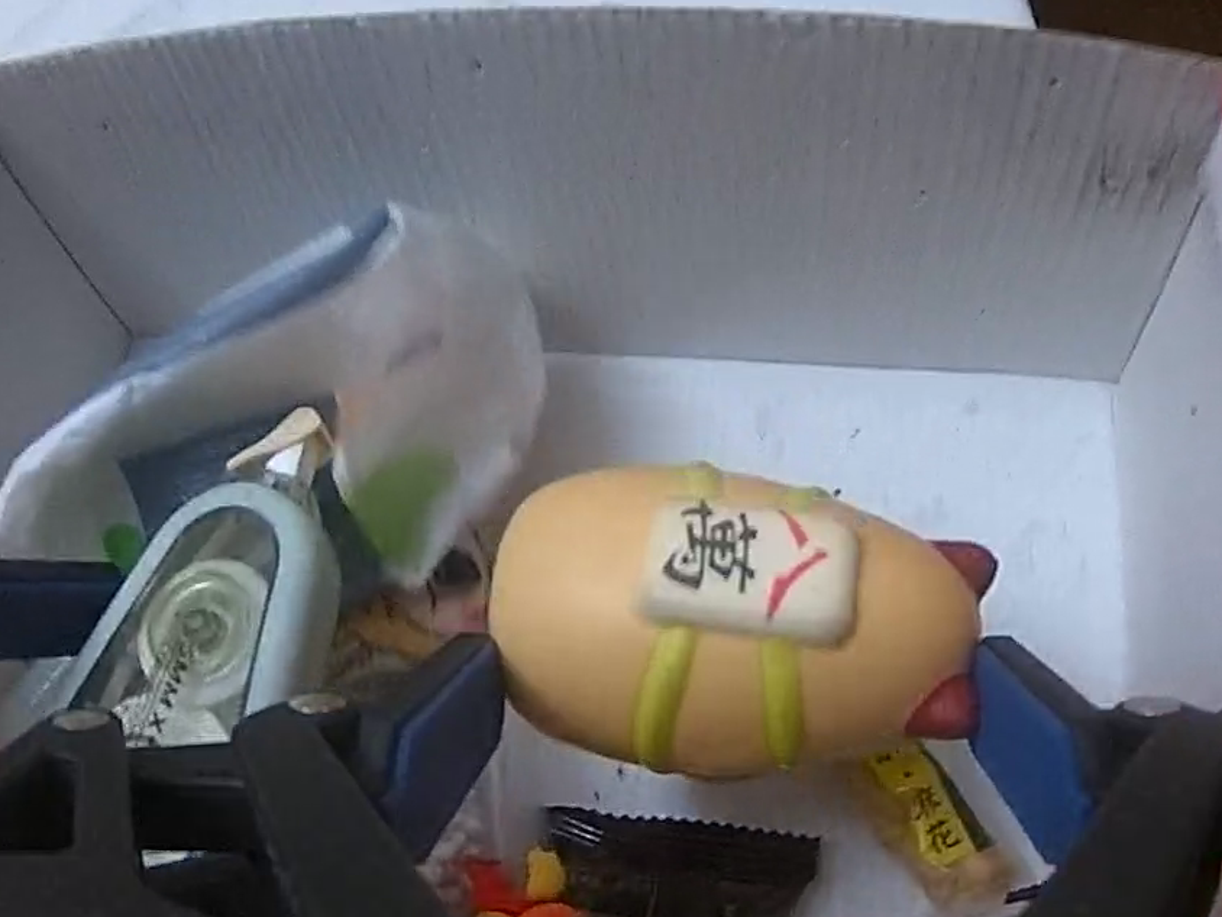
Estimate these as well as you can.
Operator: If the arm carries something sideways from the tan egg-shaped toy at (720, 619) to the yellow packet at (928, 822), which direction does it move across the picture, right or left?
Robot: right
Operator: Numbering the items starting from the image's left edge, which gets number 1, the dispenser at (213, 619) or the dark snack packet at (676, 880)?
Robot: the dispenser
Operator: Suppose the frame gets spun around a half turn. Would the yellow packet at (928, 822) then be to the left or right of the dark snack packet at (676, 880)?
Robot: left
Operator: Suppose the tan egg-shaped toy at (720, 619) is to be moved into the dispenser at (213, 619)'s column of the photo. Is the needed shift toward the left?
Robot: yes
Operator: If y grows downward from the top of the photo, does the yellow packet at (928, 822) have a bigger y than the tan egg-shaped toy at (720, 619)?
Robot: yes
